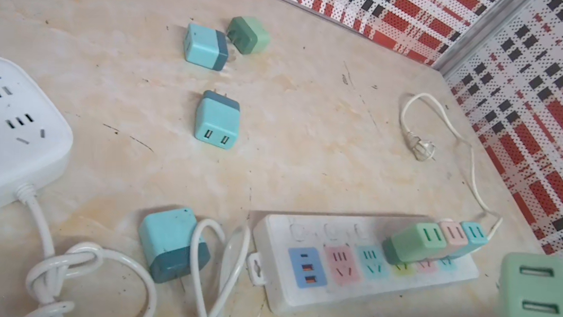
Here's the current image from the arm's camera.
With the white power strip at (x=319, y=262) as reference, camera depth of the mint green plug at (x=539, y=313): closer.
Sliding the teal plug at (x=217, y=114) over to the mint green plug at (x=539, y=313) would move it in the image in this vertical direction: down.
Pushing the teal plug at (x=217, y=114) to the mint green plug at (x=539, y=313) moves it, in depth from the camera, closer
